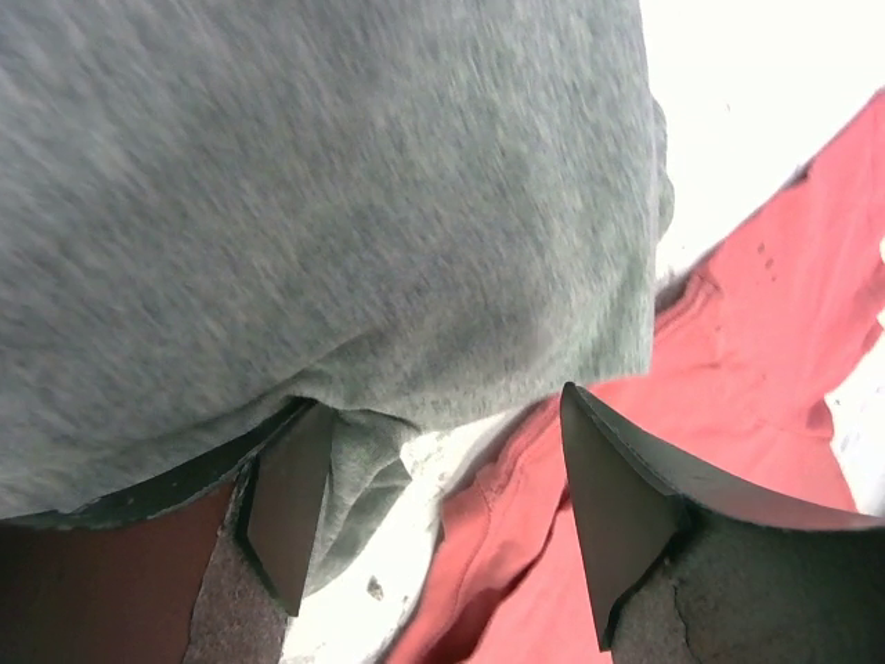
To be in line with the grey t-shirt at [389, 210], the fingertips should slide 1.2 cm left.
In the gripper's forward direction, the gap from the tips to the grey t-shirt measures 1.4 cm.
